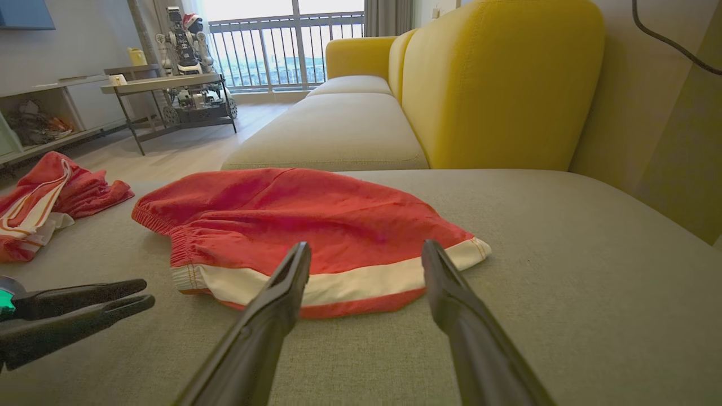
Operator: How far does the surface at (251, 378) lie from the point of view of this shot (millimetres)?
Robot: 63
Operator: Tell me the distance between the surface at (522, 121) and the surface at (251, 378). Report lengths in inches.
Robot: 27.7
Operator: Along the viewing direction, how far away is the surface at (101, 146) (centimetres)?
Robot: 224.9
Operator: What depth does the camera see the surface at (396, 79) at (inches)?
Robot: 68.7
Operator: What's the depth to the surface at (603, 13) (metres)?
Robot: 0.523
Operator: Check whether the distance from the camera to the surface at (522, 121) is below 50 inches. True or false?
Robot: True.
